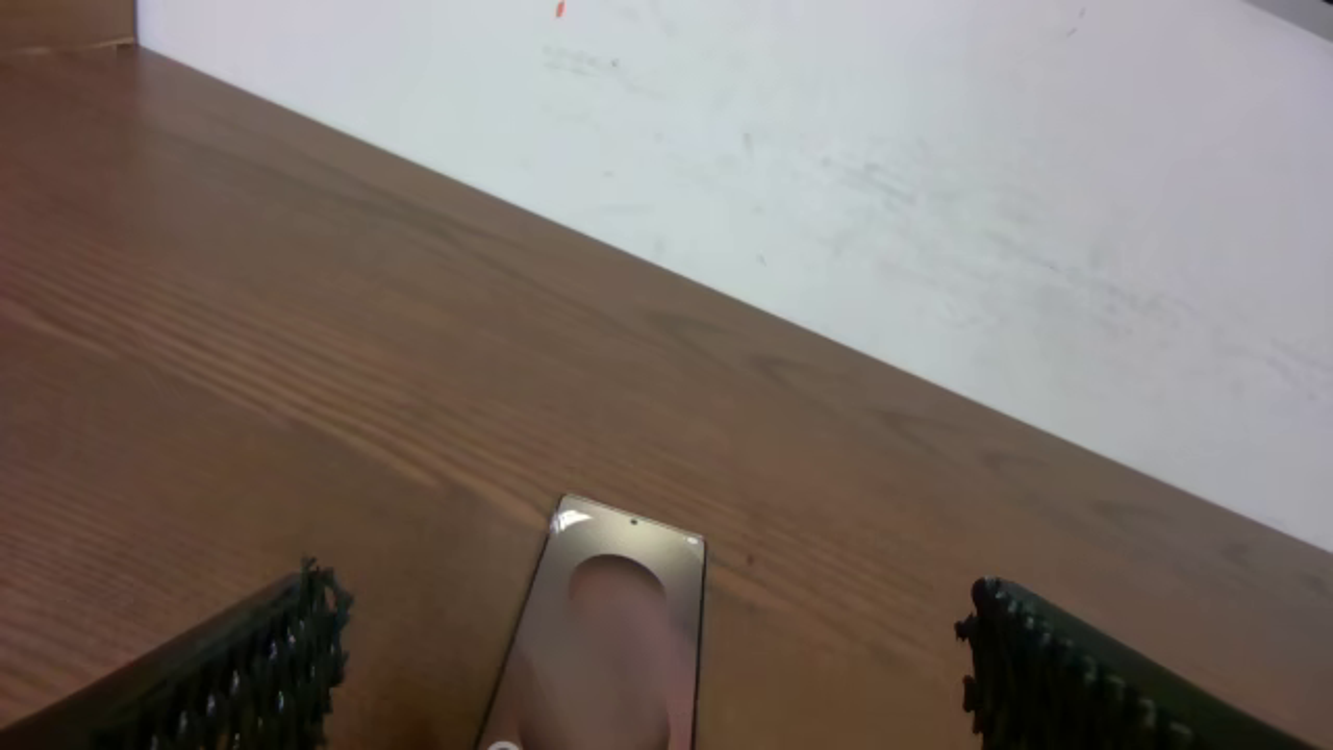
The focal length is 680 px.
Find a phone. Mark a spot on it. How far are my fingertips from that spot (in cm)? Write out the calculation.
Where the fingertips would meet: at (663, 615), depth ≈ 9.5 cm
Phone: at (598, 678), depth ≈ 26.1 cm
Ahead = object depth - fingertip depth = 26.1 - 9.5 = 16.6 cm
Right of the fingertips ≈ -2.7 cm
Down from the fingertips ≈ 8.3 cm
Total distance = √(ahead² + right² + down²) = √(16.6² + (-2.7)² + 8.3²) = 18.8 cm
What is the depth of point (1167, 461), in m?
0.640
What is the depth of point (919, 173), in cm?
53.7
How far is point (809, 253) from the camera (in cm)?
58.1
